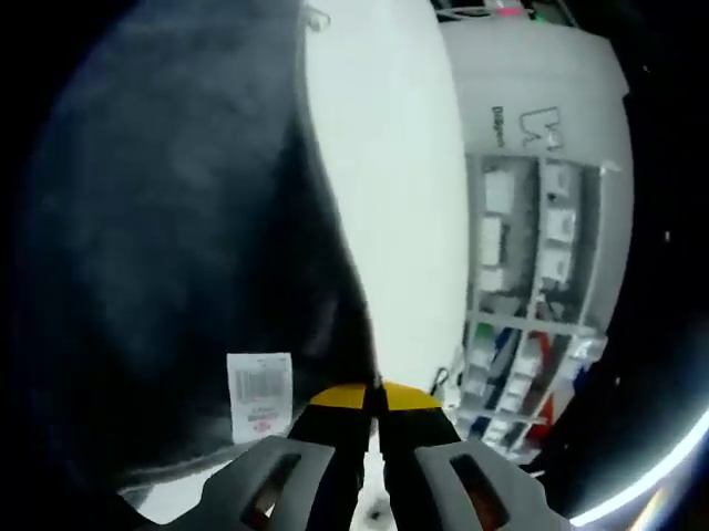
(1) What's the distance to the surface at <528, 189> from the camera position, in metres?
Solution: That's 1.876 metres.
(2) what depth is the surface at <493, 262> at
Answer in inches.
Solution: It's 82.2 inches away.
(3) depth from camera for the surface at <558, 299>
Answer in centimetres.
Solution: Maybe 205.0 centimetres.
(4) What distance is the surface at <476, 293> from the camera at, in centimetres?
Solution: Somewhere near 209.8 centimetres.
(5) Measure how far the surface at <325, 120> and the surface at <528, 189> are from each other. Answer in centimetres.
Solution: My estimate is 249.9 centimetres.
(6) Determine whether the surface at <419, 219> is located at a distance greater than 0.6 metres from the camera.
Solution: No.
